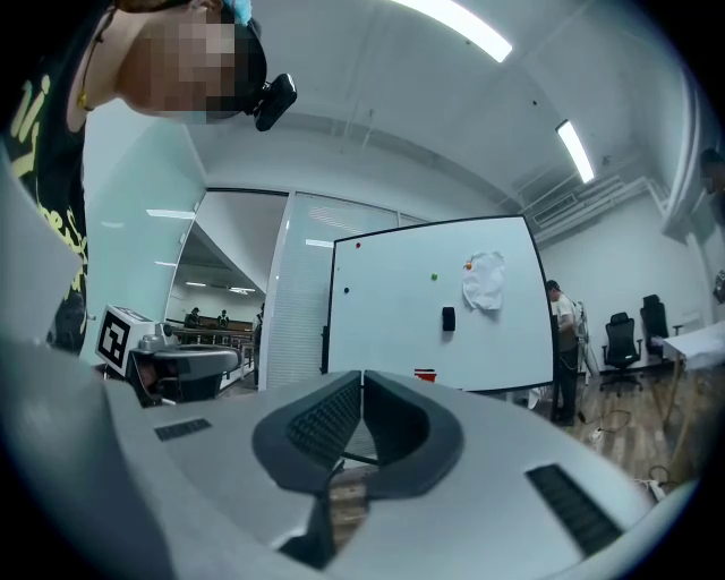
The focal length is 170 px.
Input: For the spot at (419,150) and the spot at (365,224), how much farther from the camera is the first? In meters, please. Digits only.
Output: 0.26
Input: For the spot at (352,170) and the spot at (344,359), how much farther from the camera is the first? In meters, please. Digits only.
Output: 0.88
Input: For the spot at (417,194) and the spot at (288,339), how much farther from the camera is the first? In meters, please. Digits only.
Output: 0.99
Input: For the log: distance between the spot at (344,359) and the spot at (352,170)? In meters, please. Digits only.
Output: 1.98
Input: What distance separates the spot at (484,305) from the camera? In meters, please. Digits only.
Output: 0.69
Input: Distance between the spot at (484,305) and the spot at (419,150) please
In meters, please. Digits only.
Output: 2.31
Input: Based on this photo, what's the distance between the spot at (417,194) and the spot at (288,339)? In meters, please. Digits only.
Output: 2.29
